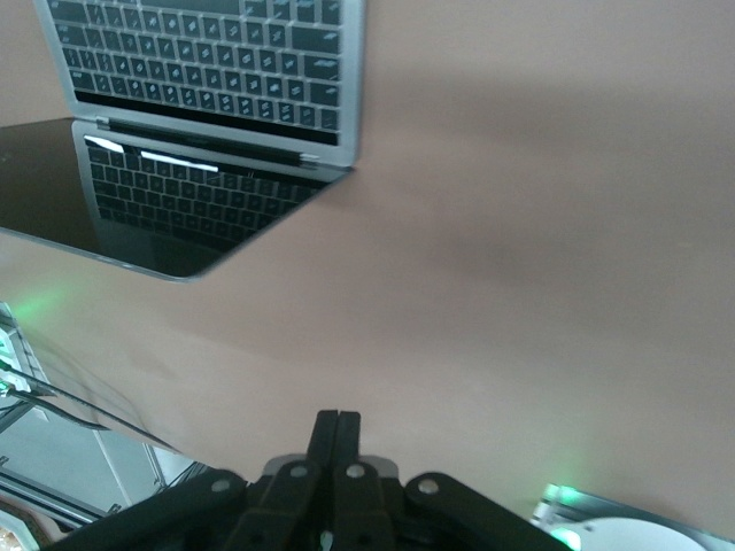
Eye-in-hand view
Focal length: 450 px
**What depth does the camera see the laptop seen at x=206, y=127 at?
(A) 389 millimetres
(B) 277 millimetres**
(A) 389 millimetres

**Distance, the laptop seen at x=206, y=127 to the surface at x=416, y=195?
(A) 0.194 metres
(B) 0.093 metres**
(A) 0.194 metres

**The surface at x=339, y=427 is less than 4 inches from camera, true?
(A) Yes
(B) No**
(B) No

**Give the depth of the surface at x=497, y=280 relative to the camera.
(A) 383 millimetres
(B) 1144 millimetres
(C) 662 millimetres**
(A) 383 millimetres

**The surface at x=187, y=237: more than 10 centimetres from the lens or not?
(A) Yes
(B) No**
(A) Yes

